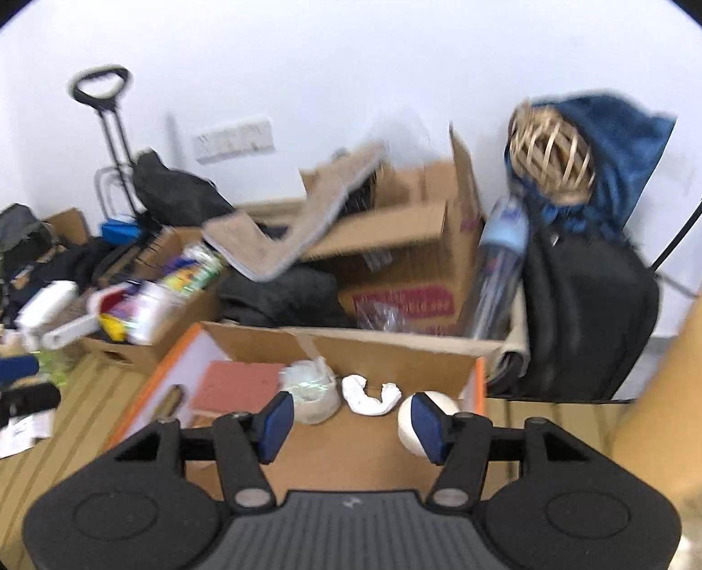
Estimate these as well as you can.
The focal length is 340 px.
The surface at (327, 436) appears at a camera distance of 30.7 cm.
From the camera's viewpoint, the farther of the surface at (173, 463) and the surface at (64, 343) is the surface at (64, 343).
From the lens, the surface at (457, 295) is about 44.6 cm away.
The surface at (88, 260) has a depth from the camera of 73.1 cm.
The z-distance from the camera to the surface at (596, 386) is 47.7 cm.
